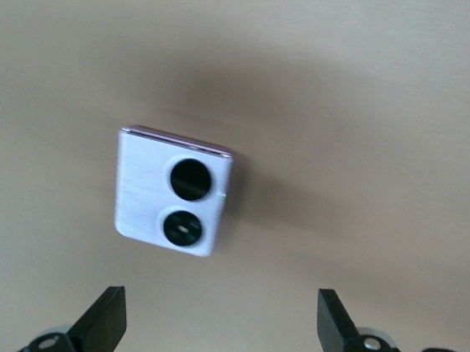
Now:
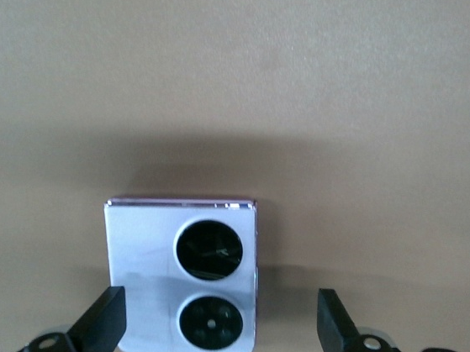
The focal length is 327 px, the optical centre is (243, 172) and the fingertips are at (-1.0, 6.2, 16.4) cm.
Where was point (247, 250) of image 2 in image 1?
[217, 186]
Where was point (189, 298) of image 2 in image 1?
[171, 209]
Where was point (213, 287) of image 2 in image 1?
[188, 205]
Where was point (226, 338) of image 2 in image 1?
[191, 240]
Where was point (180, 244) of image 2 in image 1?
[172, 170]
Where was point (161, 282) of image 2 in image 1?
[152, 194]
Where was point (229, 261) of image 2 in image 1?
[204, 189]
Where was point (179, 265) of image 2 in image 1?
[167, 185]
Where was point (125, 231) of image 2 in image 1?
[133, 153]
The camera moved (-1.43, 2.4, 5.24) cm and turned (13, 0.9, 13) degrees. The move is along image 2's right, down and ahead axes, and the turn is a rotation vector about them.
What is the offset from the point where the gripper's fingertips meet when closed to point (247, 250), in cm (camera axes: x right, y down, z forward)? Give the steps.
In image 1: (217, 186)
Lens distortion: small
With the camera's turn undone = (217, 186) rotated by (-13, -0.9, -13) degrees = (223, 268)
Parallax in x = 223 - 247 = -24 px
Pixels from centre = 223 - 243 = -20 px
Depth = (focal length * move right - pixels from centre * move ahead) / parallax = (327 * (-1.43) - (-20) * 5.24) / (-24) = (-467.61 - (-104.8)) / (-24) = -362.81 / (-24) = 15.1 cm
Right of the camera = (x - centre x) * depth / focal length = (247 - 243) * 15.1 / 327 = 0.2 cm
Down from the camera = (y - centre y) * depth / focal length = (250 - 172) * 15.1 / 327 = 3.6 cm
From the fingertips = (right, down, depth) - fingertips = (0.2, 3.6, 15.1) - (-1.0, 6.2, 16.4) = (1.2, -2.6, -1.3) cm
Would the fingertips close on that exact spot? no
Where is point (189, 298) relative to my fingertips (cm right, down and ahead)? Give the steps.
In image 1: (171, 209)
Lens distortion: small
With the camera's turn undone = (171, 209) rotated by (-13, -0.9, -13) degrees = (181, 304)
Parallax in x = 181 - 189 = -8 px, too small to triangulate
Depth by eye ≈ 16.0 cm
Right of the camera = (x - centre x) * depth / focal length = (189 - 243) * 16.0 / 327 = -2.6 cm
Down from the camera = (y - centre y) * depth / focal length = (298 - 172) * 16.0 / 327 = 6.2 cm
From the fingertips = (right, down, depth) - fingertips = (-2.6, 6.2, 16.0) - (-1.0, 6.2, 16.4) = (-1.6, 0.0, -0.4) cm
Would the fingertips close on that exact spot? yes
